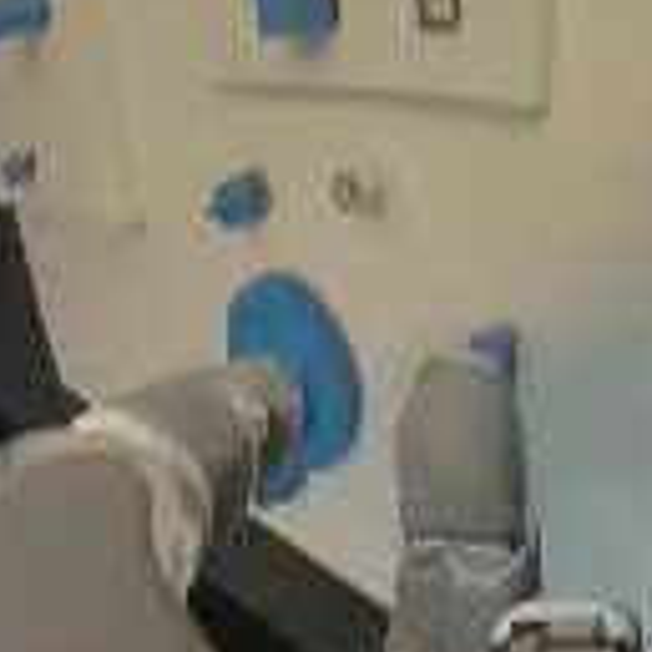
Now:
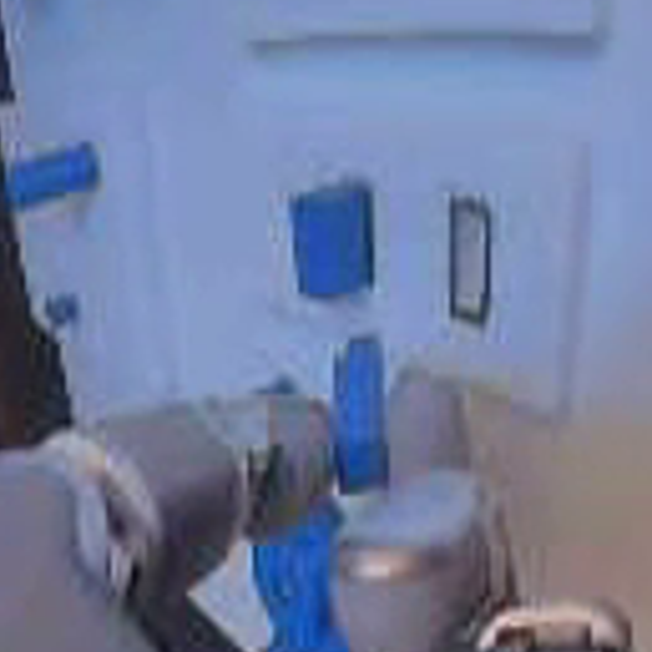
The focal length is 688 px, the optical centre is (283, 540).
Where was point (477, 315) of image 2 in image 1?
[447, 22]
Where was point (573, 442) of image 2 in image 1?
[555, 135]
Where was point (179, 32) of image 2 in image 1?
out of view
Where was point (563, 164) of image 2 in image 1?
out of view
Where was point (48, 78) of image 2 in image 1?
out of view
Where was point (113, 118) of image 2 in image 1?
out of view
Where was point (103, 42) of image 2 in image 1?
out of view
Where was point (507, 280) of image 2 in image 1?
out of view
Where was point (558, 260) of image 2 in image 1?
out of view
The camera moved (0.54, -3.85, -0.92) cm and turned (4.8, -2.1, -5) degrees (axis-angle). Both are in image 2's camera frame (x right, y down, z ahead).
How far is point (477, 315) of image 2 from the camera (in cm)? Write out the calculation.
In image 1: (447, 22)
Lens distortion: too large to triangulate
Depth ≈ 15.7 cm
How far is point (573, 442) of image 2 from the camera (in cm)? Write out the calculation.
In image 1: (555, 135)
Lens distortion: too large to triangulate
Depth ≈ 15.4 cm
